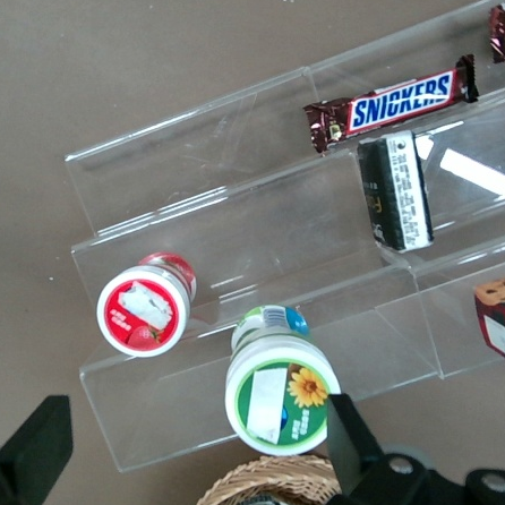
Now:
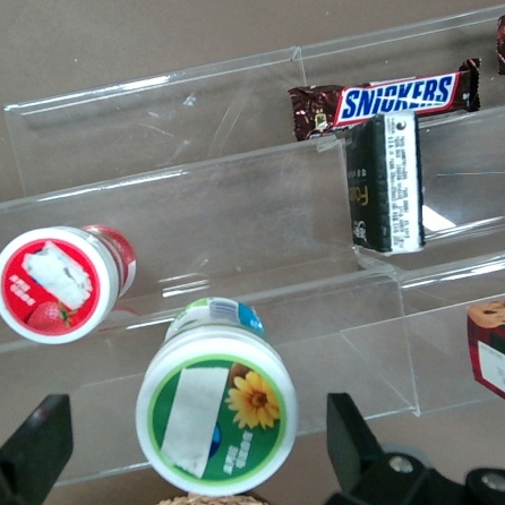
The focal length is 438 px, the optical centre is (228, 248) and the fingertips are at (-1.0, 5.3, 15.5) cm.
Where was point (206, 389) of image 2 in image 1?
[272, 384]
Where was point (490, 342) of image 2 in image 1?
[493, 316]
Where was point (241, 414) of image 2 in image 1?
[300, 398]
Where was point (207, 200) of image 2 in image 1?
[247, 220]
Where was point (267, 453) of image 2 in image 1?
[321, 422]
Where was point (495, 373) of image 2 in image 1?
[499, 340]
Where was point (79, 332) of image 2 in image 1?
[167, 345]
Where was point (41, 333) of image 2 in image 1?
[139, 350]
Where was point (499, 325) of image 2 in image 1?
[498, 303]
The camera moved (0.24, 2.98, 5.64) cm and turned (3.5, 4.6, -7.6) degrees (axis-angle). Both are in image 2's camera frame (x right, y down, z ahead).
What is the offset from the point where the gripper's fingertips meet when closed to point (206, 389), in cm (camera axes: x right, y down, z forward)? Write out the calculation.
Match in image 1: (272, 384)
Lens distortion: small
Corrected for the turn = (272, 384) rotated by (-3.5, -4.6, 7.6) degrees = (217, 416)
Parallax in y = 416 - 389 = 27 px
Pixels from centre = 416 - 248 = 168 px
Depth = (focal length * move down - pixels from centre * move ahead) / parallax = (438 * 2.98 - 168 * 5.64) / 27 = (1305.24 - 947.52) / 27 = 357.72 / 27 = 13.2 cm
Right of the camera = (x - centre x) * depth / focal length = (206 - 228) * 13.2 / 438 = -0.7 cm
Down from the camera = (y - centre y) * depth / focal length = (389 - 248) * 13.2 / 438 = 4.2 cm
From the fingertips = (right, down, depth) - fingertips = (-0.7, 4.2, 13.2) - (-1.0, 5.3, 15.5) = (0.3, -1.1, -2.3) cm
Would closing now pinch that exact spot? maybe
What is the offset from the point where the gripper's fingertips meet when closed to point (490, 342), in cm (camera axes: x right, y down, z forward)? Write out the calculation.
Match in image 1: (493, 316)
Lens distortion: small
Corrected for the turn = (493, 316) rotated by (-3.5, -4.6, 7.6) degrees = (438, 371)
Parallax in x = 438 - 490 = -52 px
Pixels from centre = 438 - 228 = 210 px
Depth = (focal length * move right - pixels from centre * move ahead) / parallax = (438 * 0.24 - 210 * 5.64) / (-52) = (105.12 - 1184.4) / (-52) = -1079.28 / (-52) = 20.8 cm
Right of the camera: about 12.6 cm
Down from the camera: about 4.5 cm
From the fingertips = (right, down, depth) - fingertips = (12.6, 4.5, 20.8) - (-1.0, 5.3, 15.5) = (13.6, -0.8, 5.3) cm
Would closing now pinch that exact spot? no
